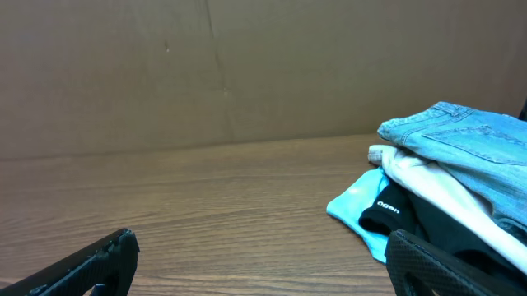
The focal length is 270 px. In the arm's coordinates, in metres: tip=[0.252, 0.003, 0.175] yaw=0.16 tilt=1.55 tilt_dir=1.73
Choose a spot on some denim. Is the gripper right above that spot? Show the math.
Denim: at (473, 139)
Where the gripper would land: below the picture
Gap right in the picture ≈ 0.300 m
Gap up in the picture ≈ 0.288 m
Picture right, in the arm's axes = (cos(yaw), sin(yaw)) = (cos(0.16), sin(0.16)) = (0.987, 0.159)
Picture up, in the arm's axes = (-sin(yaw), cos(yaw)) = (-0.159, 0.987)
Move = gap right × picture right + gap up × picture up = 0.300 × (0.987, 0.159) + 0.288 × (-0.159, 0.987) = (0.250, 0.332) m
New position = tip + move = (0.252, 0.003) + (0.250, 0.332) = (0.502, 0.335) m
Distance to move = √(0.250² + 0.332²) = 0.416 m
Lined up (within 0.02 m)? 0.416 ≥ 0.02, so no
